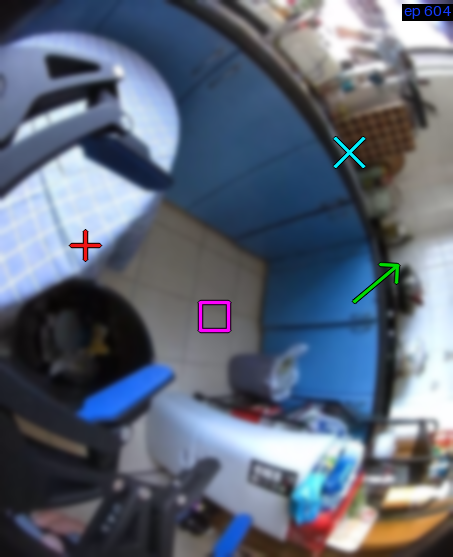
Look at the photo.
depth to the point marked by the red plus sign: 19 centimeters
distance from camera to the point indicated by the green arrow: 125 centimeters
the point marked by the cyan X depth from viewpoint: 90 centimeters
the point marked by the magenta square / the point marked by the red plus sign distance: 96 centimeters
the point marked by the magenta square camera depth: 112 centimeters
